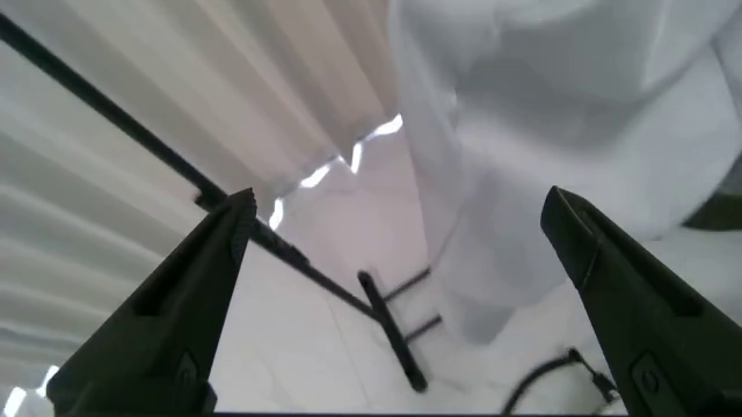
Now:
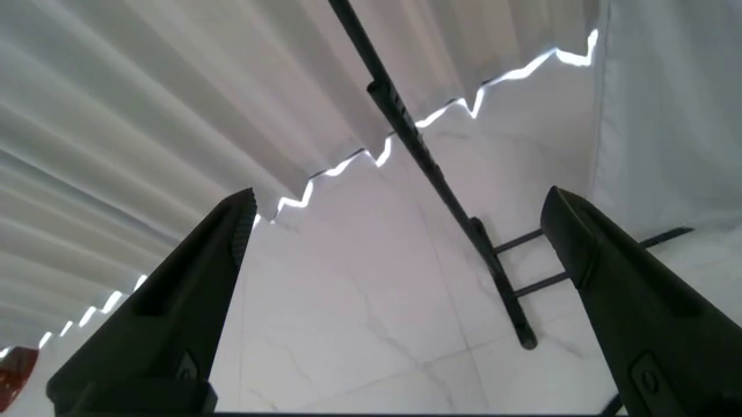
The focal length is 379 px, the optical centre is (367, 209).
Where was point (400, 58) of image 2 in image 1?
[272, 127]
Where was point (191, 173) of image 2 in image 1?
[64, 268]
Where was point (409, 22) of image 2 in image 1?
[274, 96]
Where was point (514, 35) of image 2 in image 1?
[375, 96]
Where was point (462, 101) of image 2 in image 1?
[340, 158]
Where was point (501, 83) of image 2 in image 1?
[375, 138]
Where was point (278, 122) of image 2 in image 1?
[158, 201]
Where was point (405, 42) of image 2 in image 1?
[274, 113]
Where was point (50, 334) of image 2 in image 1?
out of view
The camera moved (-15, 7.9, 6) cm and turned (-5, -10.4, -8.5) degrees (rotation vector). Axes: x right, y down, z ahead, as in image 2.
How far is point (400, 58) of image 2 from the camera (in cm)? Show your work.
In image 1: (272, 127)
Lens distortion: small
Without the rotation = (272, 127) rotated by (5, 10.4, 8.5) degrees = (357, 86)
Parallax in x = 357 − 400 = -43 px
Pixels from centre = 357 − 367 = -10 px
Depth = (focal length × move right − pixels from centre × move ahead) ÷ parallax = (379 × (-15) − (-10) × 6) ÷ (-43) = (-5685 − (-60)) ÷ (-43) = -5625 ÷ (-43) = 130.8 cm
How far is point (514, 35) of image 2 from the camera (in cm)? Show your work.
In image 1: (375, 96)
Lens distortion: small
Without the rotation = (375, 96) rotated by (5, 10.4, 8.5) degrees = (466, 63)
Parallax in x = 466 − 514 = -48 px
Pixels from centre = 466 − 367 = 99 px
Depth = (focal length × move right − pixels from centre × move ahead) ÷ parallax = (379 × (-15) − 99 × 6) ÷ (-48) = (-5685 − 594) ÷ (-48) = -6279 ÷ (-48) = 130.8 cm
